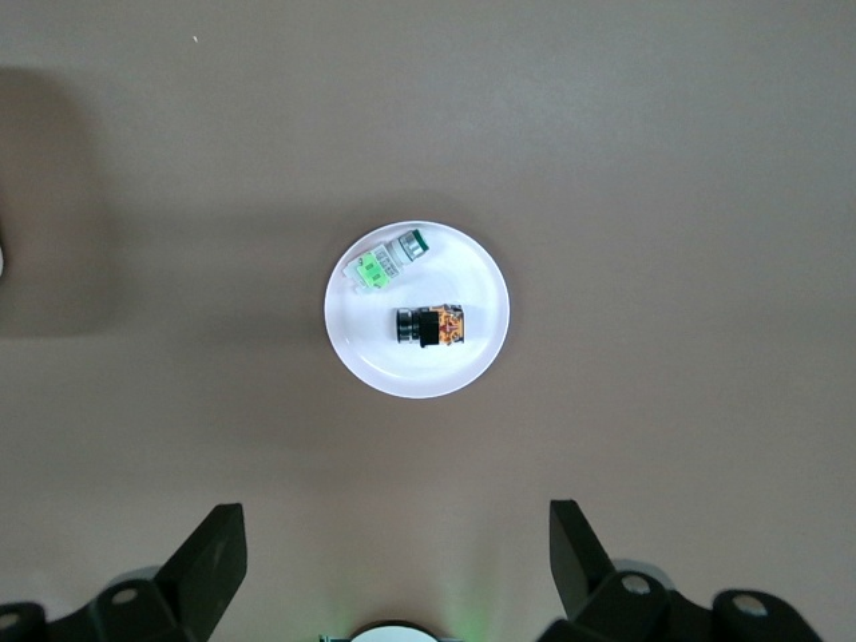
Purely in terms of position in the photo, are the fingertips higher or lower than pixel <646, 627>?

Higher.

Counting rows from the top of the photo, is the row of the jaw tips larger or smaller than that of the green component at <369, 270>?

Larger.

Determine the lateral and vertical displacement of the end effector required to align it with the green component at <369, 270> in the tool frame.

Left: 44mm and up: 71mm.

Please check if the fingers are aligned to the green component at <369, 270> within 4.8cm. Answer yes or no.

No.

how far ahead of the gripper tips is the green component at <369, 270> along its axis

Around 338mm.

